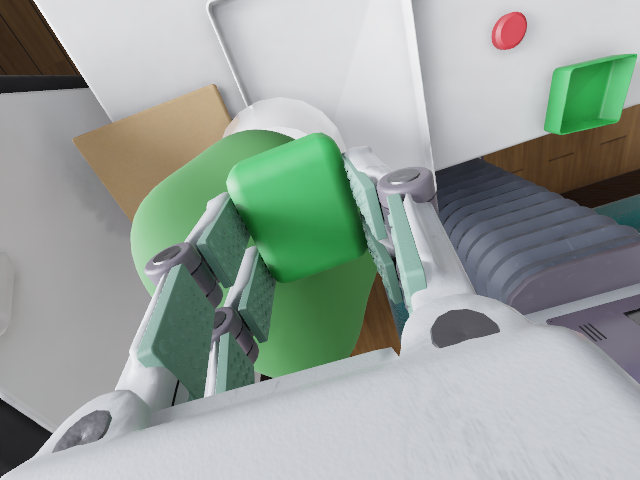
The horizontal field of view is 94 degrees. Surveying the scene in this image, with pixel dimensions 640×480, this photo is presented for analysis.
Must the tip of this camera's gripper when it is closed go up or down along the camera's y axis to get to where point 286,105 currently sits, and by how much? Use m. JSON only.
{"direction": "up", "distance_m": 0.213}

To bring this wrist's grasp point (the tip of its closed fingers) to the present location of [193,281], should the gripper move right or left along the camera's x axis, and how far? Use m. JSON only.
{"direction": "left", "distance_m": 0.032}

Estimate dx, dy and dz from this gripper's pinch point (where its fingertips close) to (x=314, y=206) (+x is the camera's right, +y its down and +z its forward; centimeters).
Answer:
(0.3, -1.3, -0.5)

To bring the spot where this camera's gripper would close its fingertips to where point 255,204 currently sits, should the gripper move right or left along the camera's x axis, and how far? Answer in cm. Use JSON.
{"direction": "left", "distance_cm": 2.0}

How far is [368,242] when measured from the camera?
13.7 cm

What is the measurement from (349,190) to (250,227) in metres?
0.04

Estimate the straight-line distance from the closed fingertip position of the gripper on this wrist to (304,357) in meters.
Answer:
0.12

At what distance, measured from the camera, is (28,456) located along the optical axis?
43.6cm

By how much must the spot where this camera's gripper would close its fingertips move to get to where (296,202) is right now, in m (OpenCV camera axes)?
(-0.004, -0.014, -0.007)

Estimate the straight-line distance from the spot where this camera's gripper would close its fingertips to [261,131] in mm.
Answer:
182

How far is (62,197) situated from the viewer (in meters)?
0.61

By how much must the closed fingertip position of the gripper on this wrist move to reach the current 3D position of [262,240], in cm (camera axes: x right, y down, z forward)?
(-1.9, 0.2, 0.0)

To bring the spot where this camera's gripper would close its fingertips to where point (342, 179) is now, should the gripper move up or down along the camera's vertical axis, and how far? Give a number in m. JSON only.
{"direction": "up", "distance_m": 0.024}

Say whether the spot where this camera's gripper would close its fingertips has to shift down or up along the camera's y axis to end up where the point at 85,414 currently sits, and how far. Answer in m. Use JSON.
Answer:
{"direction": "down", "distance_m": 0.029}

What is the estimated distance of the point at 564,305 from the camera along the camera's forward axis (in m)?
0.57

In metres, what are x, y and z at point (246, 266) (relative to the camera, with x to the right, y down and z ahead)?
(-0.033, 0.012, 0.133)

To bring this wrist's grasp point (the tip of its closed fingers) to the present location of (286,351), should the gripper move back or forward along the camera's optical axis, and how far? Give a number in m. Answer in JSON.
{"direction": "forward", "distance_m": 0.074}

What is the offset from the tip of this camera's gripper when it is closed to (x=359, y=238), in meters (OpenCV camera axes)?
(0.024, 0.001, 0.005)

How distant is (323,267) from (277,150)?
0.06 m

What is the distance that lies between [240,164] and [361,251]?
66mm
